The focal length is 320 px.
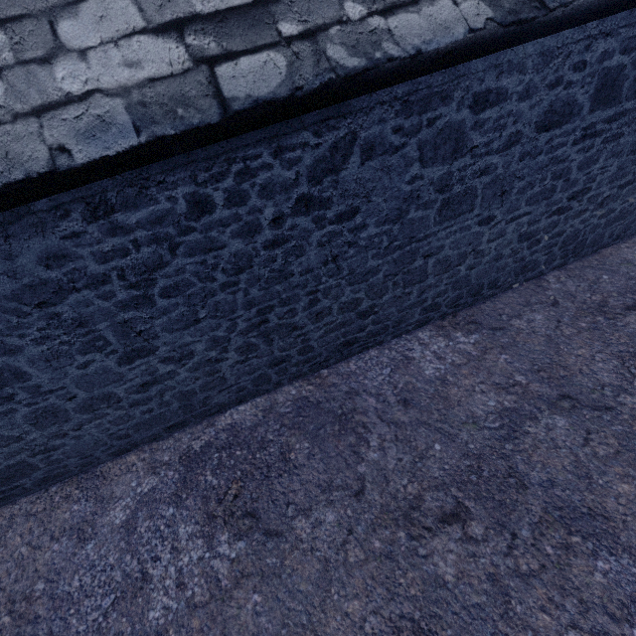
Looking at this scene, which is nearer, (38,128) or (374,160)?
(38,128)

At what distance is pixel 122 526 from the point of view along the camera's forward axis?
3.12 metres

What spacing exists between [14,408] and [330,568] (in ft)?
10.2

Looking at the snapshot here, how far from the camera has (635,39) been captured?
2.78 meters

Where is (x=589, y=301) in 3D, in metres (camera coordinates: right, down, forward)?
(3.35, -0.20, 3.92)

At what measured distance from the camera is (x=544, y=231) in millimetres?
3867

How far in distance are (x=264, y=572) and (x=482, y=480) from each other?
1996mm

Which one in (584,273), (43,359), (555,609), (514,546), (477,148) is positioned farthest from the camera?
(584,273)

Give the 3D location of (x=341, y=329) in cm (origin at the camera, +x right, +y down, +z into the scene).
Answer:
(27, 13, 369)

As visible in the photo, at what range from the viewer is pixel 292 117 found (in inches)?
83.1

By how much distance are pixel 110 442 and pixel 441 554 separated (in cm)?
346

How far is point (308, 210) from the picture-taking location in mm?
2695

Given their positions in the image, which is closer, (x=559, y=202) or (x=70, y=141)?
(x=70, y=141)

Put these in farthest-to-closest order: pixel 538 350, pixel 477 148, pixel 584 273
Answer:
pixel 584 273, pixel 538 350, pixel 477 148

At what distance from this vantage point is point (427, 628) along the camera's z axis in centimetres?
220

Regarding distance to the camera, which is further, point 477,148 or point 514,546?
point 477,148

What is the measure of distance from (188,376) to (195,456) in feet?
3.06

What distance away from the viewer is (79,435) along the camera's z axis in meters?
3.32

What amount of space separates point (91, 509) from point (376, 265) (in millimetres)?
3896

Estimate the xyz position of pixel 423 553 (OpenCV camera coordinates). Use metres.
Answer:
(0.83, 1.84, 2.50)

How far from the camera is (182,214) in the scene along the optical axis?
238 centimetres

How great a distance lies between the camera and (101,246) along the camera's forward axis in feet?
7.64

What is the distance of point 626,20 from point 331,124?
2727 millimetres
